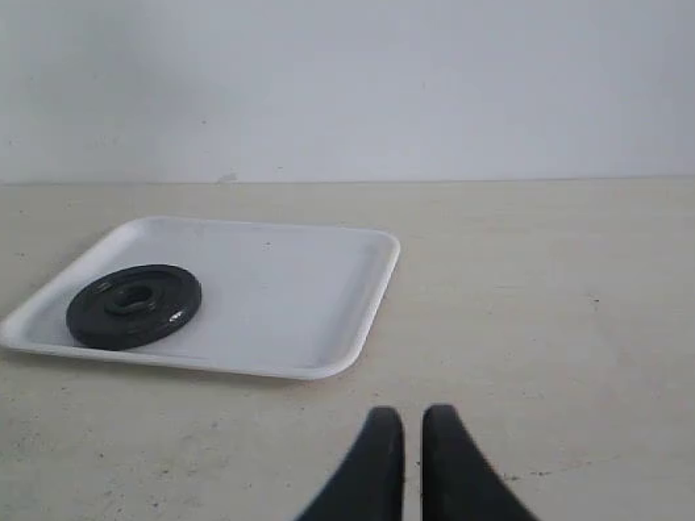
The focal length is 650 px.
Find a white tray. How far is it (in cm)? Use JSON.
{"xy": [292, 294], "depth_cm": 50.2}
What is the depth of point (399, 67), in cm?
61.8
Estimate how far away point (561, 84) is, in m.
0.619
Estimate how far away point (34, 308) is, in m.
0.488
